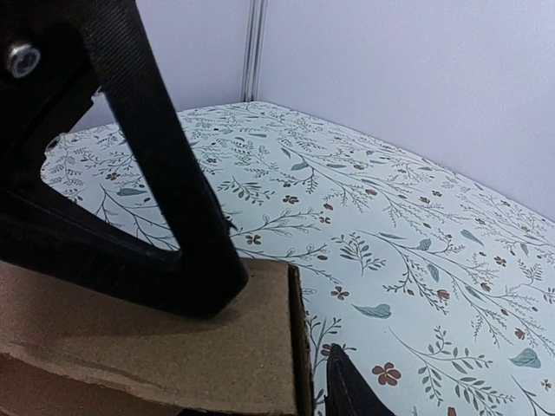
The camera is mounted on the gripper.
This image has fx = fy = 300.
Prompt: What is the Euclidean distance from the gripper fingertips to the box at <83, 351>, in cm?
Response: 6.6 centimeters

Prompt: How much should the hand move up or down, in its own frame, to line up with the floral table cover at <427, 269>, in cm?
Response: Down by 5.8 centimeters

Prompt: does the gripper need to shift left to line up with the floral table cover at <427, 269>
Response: Nope

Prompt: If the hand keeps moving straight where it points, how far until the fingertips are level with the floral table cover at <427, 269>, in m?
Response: 0.122 meters

